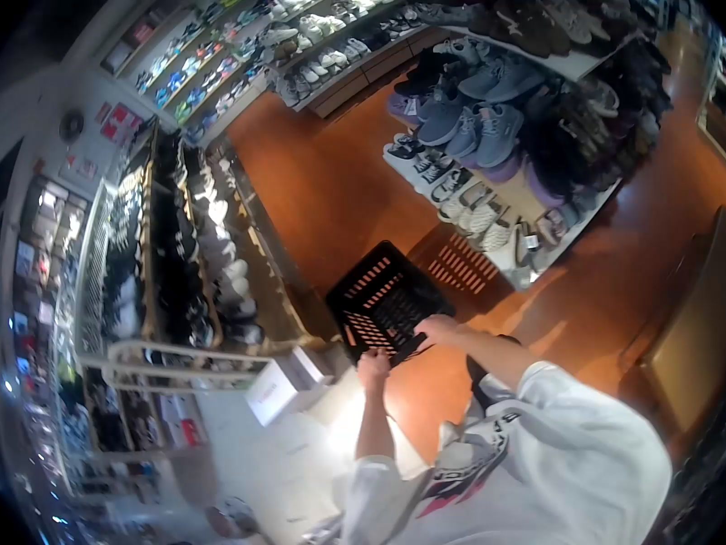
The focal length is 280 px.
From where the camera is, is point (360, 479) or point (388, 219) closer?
point (360, 479)

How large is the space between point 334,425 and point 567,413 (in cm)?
146.6

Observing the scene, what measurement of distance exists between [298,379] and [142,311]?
0.81m

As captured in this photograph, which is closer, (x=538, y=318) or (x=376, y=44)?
(x=538, y=318)

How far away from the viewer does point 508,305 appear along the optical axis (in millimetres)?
1235

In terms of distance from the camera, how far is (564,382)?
26.8 centimetres

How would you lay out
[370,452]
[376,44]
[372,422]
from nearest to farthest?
[370,452], [372,422], [376,44]

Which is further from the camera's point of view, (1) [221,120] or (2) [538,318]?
(1) [221,120]

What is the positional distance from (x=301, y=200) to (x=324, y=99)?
33.00 inches

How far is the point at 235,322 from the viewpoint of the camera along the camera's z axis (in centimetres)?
117.2

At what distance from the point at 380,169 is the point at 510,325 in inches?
45.20

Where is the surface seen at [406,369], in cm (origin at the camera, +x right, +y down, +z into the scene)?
(21.2, 47.8, 131.0)

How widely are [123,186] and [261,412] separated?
1.43 m

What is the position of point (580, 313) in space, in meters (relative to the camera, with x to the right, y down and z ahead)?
(1.056, 0.203, 1.041)

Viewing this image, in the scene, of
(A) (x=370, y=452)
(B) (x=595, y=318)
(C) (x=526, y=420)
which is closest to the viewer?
(C) (x=526, y=420)

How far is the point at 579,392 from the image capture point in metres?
0.24

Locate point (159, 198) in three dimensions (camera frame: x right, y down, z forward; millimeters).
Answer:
(-1256, -449, 1330)

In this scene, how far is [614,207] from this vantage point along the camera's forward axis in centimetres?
98.7

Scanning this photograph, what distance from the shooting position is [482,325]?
4.157 ft

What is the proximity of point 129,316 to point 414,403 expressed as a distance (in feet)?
4.42

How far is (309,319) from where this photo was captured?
156.6 centimetres

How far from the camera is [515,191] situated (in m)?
0.76

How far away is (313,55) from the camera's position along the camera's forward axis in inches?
61.57
